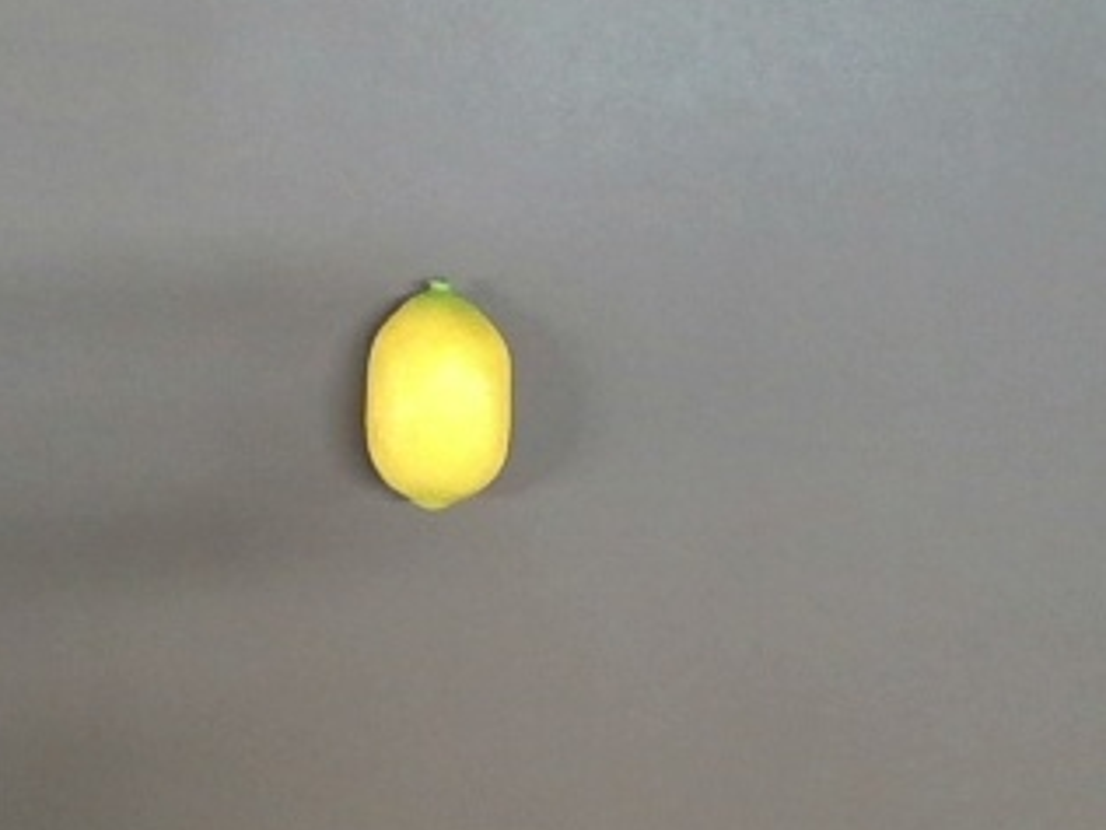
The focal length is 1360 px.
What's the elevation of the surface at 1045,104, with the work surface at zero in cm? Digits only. 0.0
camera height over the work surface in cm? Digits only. 57.6
